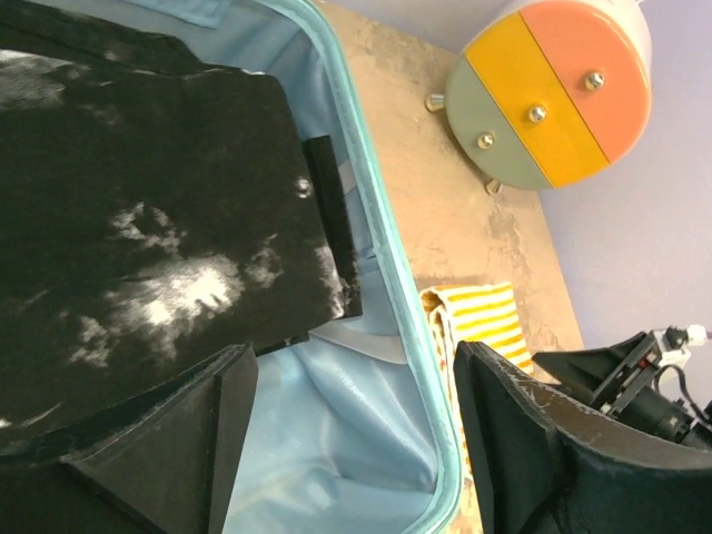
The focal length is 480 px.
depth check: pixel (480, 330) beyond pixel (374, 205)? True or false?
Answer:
true
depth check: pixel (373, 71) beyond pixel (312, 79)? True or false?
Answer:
true
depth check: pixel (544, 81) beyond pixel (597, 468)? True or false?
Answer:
true
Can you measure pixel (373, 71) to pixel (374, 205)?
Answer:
312 millimeters
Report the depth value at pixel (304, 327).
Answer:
313 millimeters
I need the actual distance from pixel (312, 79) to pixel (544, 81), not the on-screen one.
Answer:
313 millimeters
